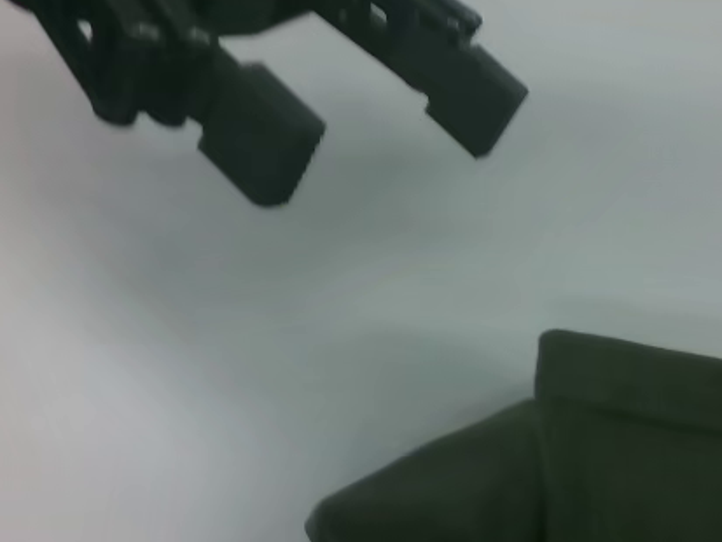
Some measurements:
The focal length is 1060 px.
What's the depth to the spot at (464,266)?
341 mm
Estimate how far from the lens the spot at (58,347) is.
324 mm
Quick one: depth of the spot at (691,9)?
410 mm
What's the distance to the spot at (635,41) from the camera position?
400 mm
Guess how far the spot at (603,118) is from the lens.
378 mm
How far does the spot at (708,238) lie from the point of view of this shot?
347 mm
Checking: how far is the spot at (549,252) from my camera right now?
343 mm
